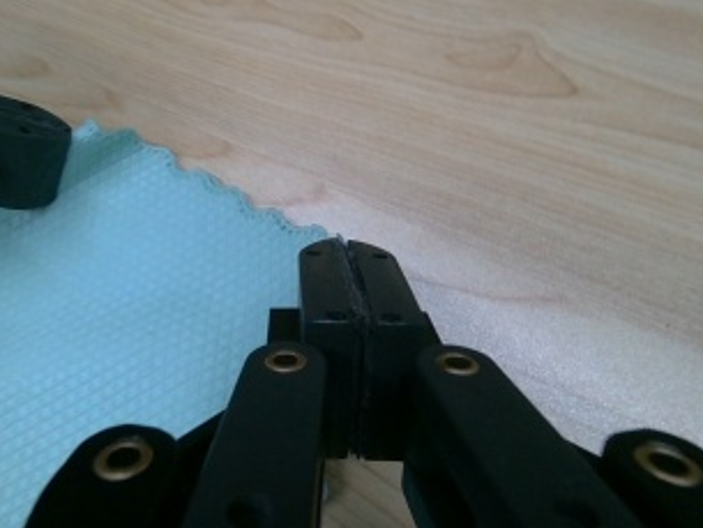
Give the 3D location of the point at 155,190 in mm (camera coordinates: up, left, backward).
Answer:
(21, 55, -135)

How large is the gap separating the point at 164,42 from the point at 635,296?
164mm

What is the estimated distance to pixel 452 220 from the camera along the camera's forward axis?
132 mm

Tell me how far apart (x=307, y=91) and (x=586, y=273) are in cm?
9.4

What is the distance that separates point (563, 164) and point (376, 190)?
0.161 ft

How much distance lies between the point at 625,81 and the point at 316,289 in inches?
4.62

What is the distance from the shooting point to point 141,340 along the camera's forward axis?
0.398ft

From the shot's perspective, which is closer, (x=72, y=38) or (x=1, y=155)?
(x=1, y=155)

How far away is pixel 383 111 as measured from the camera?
0.150 metres

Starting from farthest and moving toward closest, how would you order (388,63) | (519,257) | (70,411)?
(388,63) > (519,257) > (70,411)

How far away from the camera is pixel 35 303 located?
127mm

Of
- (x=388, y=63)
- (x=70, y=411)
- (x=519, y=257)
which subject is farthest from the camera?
(x=388, y=63)

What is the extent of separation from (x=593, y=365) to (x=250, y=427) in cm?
8.6

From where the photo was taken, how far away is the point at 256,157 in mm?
146

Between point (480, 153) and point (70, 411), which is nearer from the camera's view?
point (70, 411)

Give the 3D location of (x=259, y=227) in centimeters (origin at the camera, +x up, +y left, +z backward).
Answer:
(0.9, 2.4, -12.7)

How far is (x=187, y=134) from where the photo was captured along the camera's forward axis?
0.496 feet

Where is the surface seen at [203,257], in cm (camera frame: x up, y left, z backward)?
(0.2, 3.7, -12.4)

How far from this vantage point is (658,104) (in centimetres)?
14.4

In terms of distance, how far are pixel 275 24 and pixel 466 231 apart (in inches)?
3.96

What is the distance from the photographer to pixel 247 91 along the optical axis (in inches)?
6.20

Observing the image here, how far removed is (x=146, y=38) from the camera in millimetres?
173
